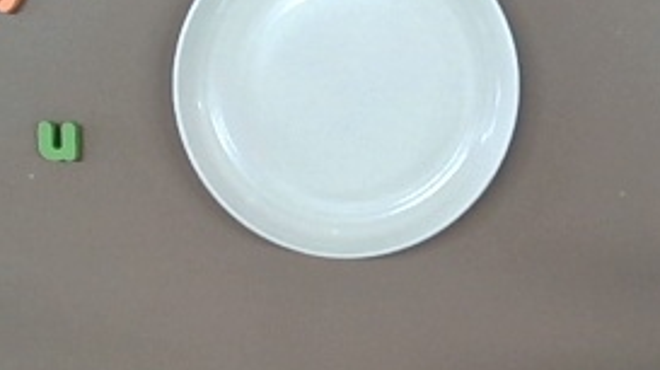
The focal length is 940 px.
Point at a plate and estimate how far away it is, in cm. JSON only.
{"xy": [346, 76], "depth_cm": 55.5}
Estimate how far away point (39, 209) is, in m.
0.586
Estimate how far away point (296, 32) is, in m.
0.550
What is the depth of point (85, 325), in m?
0.601
